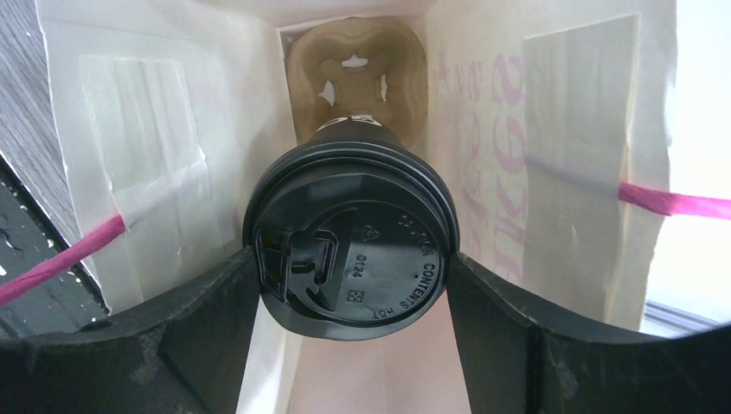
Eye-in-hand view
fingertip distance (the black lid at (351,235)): 0.02 m
